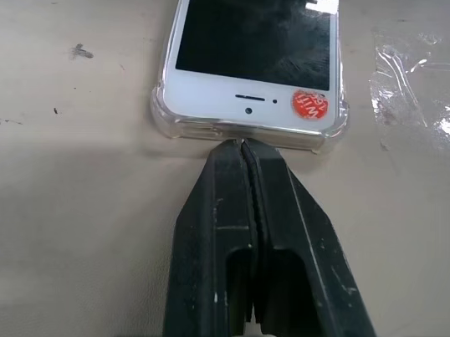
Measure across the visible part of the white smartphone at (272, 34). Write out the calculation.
True size ~ 5.8 cm
Endpoints: (171, 34), (337, 34)
Size in the image = 337 - 171 = 166 px
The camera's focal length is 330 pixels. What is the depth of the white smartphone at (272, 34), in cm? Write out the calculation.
Depth = focal length * true size / size in the image = 330 * 5.8 / 166 = 11.5 cm
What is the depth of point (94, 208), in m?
0.095
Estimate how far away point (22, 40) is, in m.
0.115
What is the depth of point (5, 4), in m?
0.120
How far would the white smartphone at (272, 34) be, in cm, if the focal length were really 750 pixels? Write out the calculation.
Depth = focal length * true size / size in the image = 750 * 5.8 / 166 = 26.2 cm
